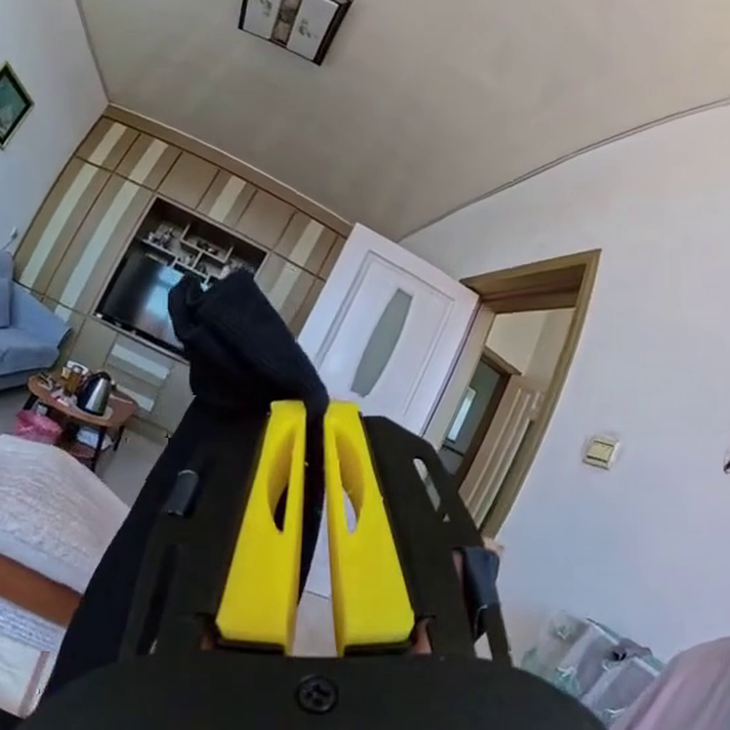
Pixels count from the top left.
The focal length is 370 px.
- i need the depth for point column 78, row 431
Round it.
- About 75 in.
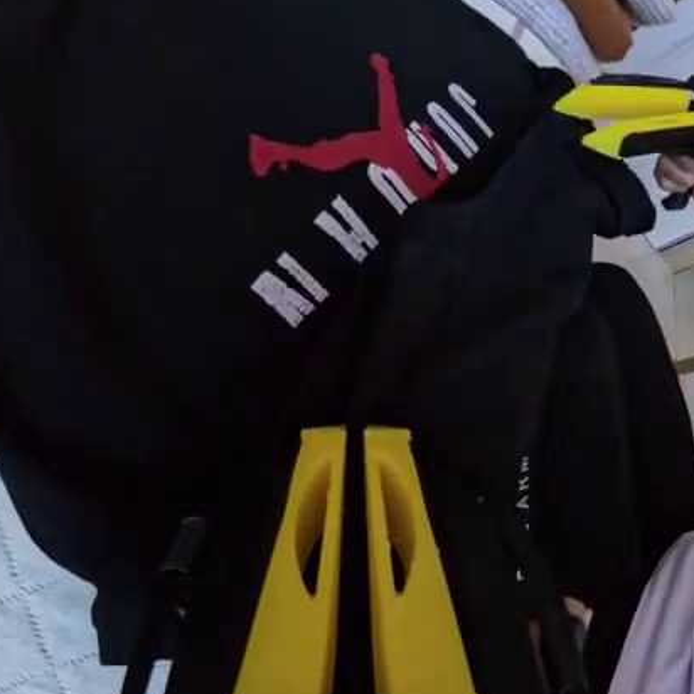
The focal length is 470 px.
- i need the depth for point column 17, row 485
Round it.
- About 5 in.
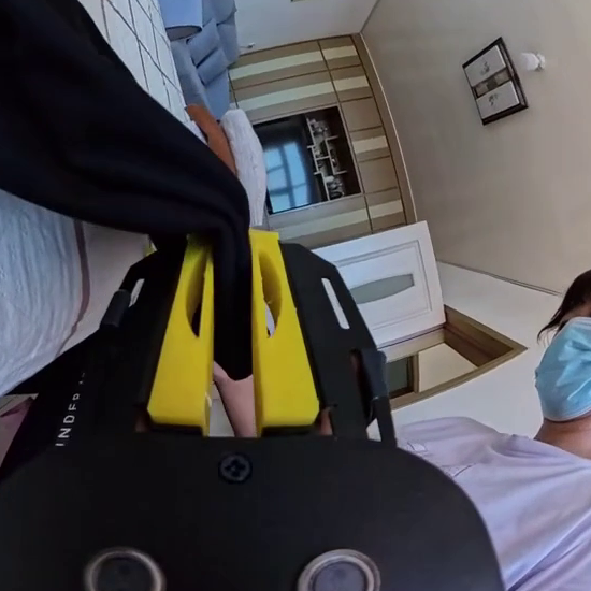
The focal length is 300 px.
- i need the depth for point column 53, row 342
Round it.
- About 8 in.
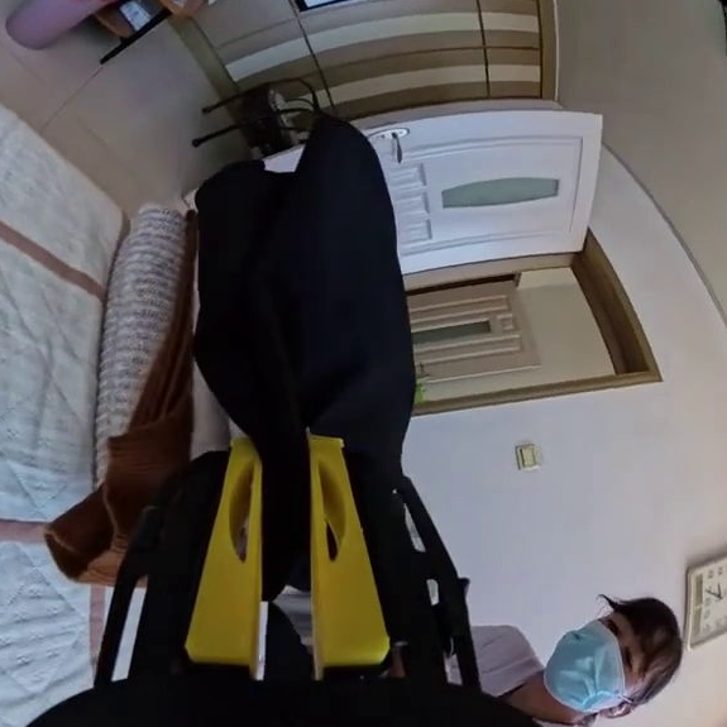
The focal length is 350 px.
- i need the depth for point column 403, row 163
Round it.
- About 63 in.
